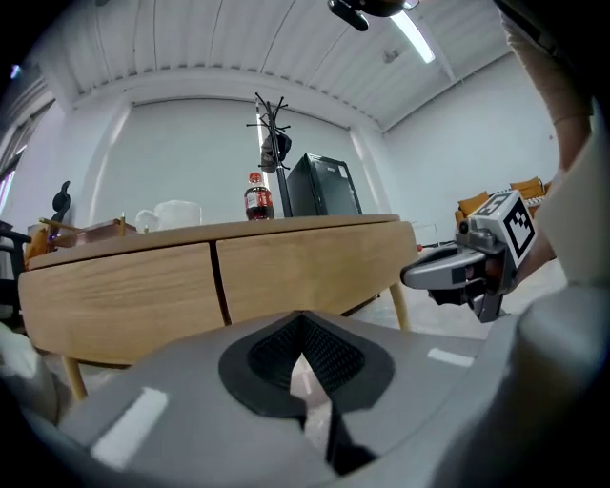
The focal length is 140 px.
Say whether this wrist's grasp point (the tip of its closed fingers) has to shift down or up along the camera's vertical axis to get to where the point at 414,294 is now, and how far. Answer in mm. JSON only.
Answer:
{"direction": "down", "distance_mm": 306}

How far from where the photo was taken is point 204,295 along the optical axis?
12.0cm

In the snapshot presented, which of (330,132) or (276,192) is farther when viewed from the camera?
(330,132)

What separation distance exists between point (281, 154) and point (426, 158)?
3074mm

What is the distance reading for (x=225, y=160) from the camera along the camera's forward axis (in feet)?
4.024

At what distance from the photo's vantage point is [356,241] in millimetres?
210

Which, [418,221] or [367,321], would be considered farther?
[418,221]

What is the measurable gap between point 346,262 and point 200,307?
18.4 centimetres

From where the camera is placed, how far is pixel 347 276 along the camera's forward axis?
195 millimetres

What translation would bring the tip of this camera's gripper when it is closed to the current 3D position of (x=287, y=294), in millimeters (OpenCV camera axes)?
(-26, 6, 46)

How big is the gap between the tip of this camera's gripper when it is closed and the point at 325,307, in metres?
0.074

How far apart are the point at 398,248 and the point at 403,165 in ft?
11.357

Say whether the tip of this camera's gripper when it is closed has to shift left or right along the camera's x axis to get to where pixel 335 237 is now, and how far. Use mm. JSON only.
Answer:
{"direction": "right", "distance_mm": 35}

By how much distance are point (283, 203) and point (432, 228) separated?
119.04 inches

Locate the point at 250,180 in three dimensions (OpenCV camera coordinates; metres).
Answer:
(-0.125, -0.147, 0.315)

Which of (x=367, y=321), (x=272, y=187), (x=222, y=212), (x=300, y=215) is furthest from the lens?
(x=272, y=187)

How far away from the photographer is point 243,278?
0.138 metres

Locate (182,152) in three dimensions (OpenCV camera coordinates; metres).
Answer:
(-1.186, -0.883, 1.029)

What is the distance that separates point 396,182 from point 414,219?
868 millimetres

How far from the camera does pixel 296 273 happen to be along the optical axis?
0.536ft

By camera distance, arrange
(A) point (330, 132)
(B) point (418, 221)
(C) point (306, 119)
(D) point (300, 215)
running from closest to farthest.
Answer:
(D) point (300, 215) → (C) point (306, 119) → (A) point (330, 132) → (B) point (418, 221)

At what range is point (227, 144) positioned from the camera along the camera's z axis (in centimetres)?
125.7

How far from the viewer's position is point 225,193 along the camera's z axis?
1.186 metres

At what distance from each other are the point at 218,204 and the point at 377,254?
1.317 metres

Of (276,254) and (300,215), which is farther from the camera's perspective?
(300,215)

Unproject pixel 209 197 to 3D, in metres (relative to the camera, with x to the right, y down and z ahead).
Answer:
(-0.831, -0.397, 1.113)

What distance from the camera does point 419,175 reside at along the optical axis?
2.303 m
